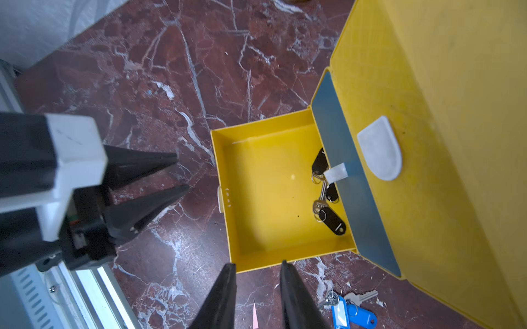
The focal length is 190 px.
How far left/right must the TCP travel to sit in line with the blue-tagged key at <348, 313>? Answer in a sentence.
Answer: The lateral shift required before the jaws line up with the blue-tagged key at <348, 313> is 13.3 cm to the right.
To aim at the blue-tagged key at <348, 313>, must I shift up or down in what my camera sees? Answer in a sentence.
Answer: In the camera picture, the jaws need to travel toward the blue-tagged key at <348, 313> by going down.
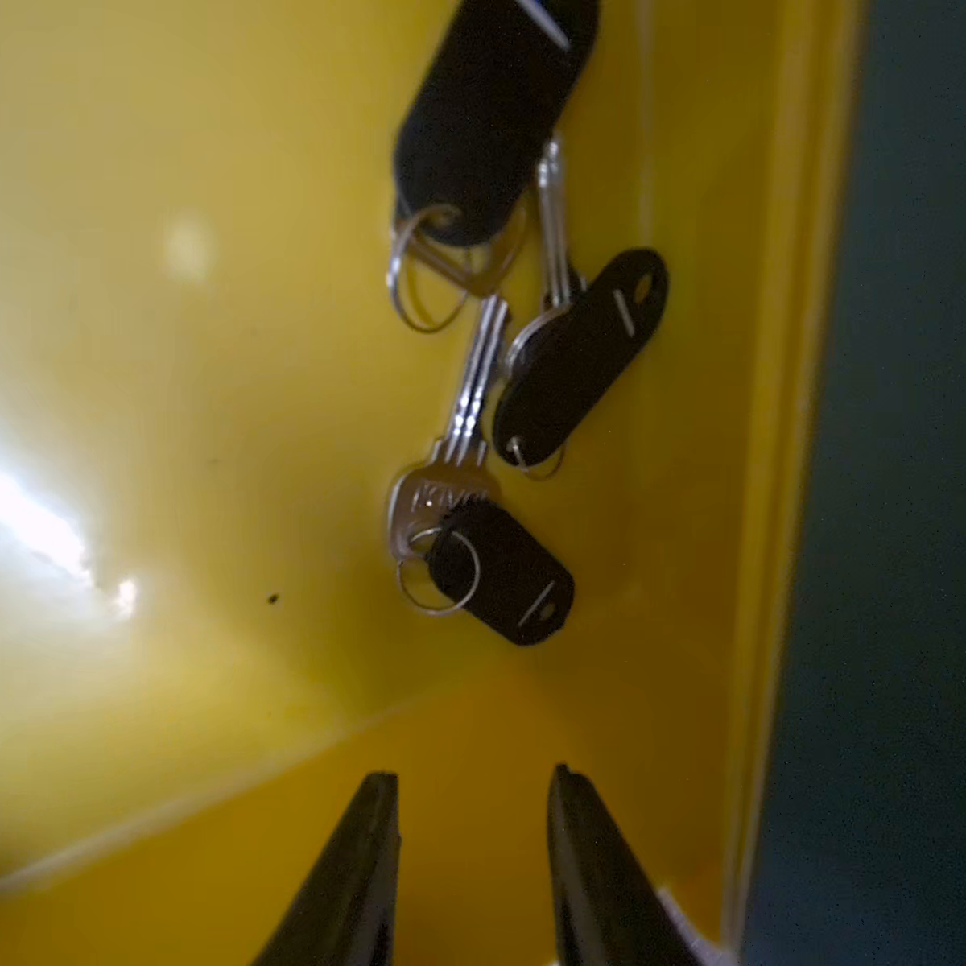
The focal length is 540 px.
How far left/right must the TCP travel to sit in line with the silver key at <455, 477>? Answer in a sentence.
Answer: The lateral shift required before the jaws line up with the silver key at <455, 477> is 0.5 cm to the left.
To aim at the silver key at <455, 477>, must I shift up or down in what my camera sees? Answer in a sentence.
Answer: In the camera picture, the jaws need to travel toward the silver key at <455, 477> by going up.
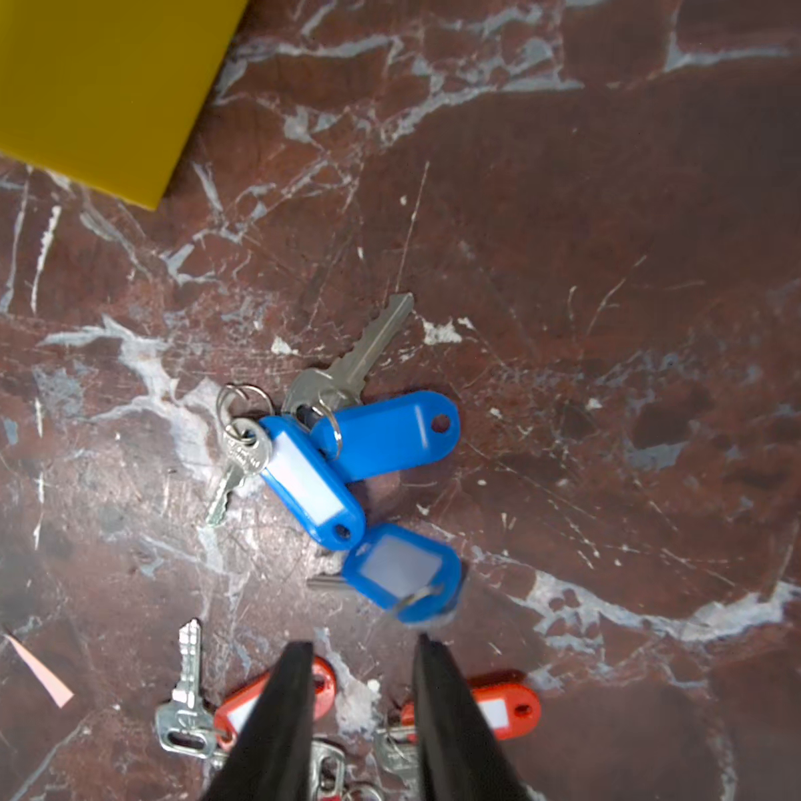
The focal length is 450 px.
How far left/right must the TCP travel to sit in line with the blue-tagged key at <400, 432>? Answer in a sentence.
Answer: The lateral shift required before the jaws line up with the blue-tagged key at <400, 432> is 1.1 cm to the right.
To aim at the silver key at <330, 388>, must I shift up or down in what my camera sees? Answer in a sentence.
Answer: In the camera picture, the jaws need to travel toward the silver key at <330, 388> by going up.
